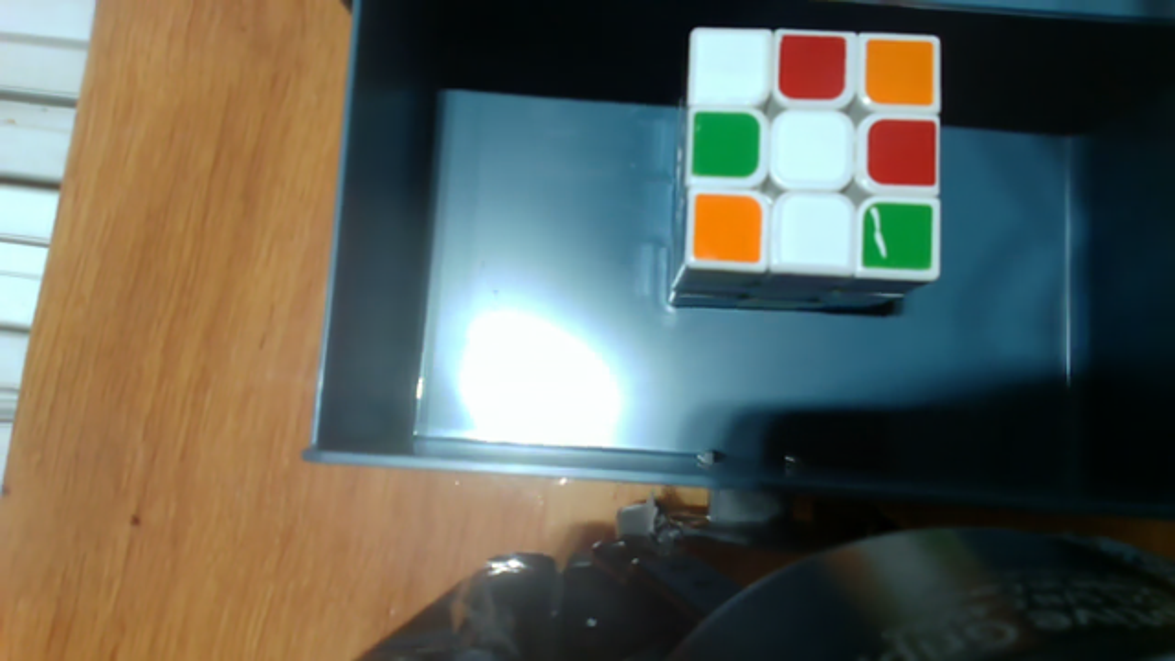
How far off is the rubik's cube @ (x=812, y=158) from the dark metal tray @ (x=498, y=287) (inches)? 3.9 inches
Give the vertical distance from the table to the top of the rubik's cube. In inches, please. 2.1 inches
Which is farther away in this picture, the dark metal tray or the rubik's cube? The dark metal tray
